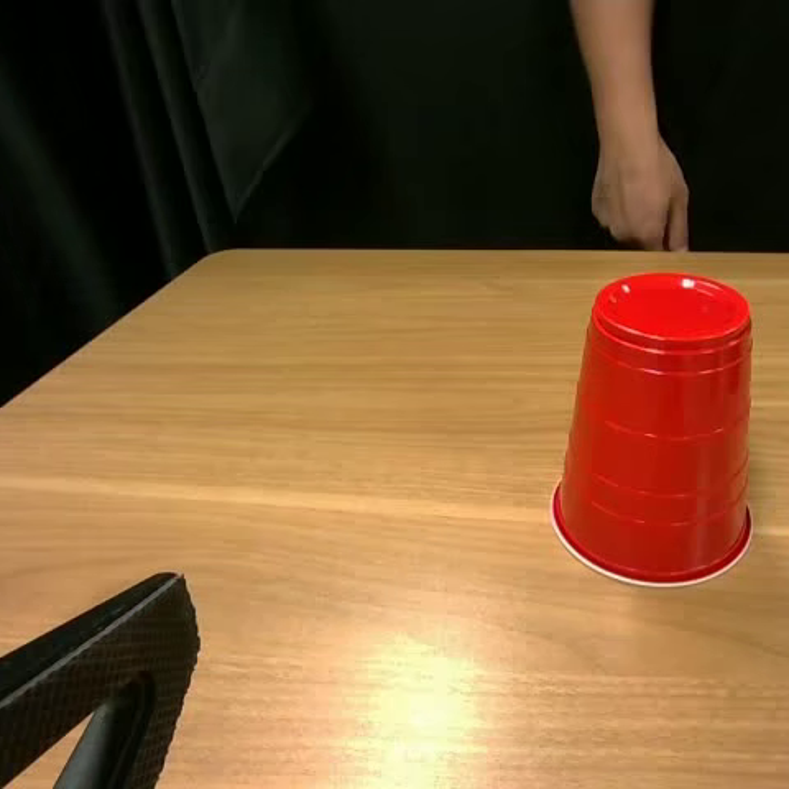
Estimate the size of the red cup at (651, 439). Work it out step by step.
Real size ≈ 13.3 cm
Edges: (651, 275), (651, 584)
Size in the image = 584 - 275 = 309 px
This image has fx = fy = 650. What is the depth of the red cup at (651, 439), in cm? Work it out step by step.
Depth = focal length * real size / size in the image = 650 * 13.3 / 309 = 28.0 cm
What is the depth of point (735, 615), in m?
0.265
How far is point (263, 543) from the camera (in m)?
0.312
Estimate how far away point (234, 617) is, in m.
0.277
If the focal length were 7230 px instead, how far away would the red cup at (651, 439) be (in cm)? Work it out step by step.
Depth = focal length * real size / size in the image = 7230 * 13.3 / 309 = 311.2 cm
